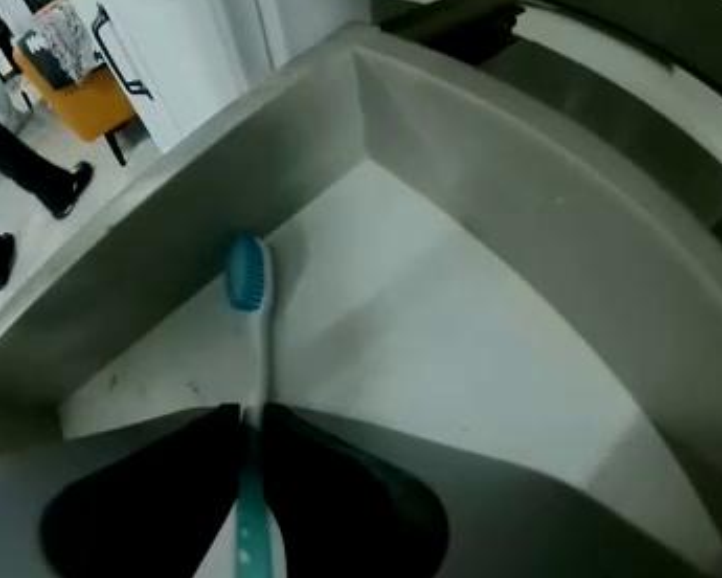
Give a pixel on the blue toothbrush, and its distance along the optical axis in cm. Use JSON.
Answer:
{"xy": [254, 528], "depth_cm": 10.4}

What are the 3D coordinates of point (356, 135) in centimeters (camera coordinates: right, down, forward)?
(0.1, -6.4, 12.6)

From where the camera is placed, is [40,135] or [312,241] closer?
[312,241]

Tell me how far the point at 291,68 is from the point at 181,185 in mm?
57

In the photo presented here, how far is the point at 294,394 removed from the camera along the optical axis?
0.372 feet

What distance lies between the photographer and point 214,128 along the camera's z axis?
3.40 inches

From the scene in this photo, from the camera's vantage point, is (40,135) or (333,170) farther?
(40,135)

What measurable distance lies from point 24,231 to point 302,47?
4.831 feet

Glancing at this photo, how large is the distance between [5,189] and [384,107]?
1.946 meters

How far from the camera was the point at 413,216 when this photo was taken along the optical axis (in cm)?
13.2

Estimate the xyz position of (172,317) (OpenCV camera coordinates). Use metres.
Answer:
(-0.082, 0.014, 0.123)

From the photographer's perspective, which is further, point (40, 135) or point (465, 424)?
point (40, 135)

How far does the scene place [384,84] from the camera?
9.9 cm

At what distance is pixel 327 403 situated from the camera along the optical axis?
112 mm

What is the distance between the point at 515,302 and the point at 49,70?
1120 millimetres

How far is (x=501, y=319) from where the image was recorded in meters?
0.117

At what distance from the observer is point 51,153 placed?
944 mm

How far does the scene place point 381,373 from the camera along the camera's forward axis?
0.115 meters
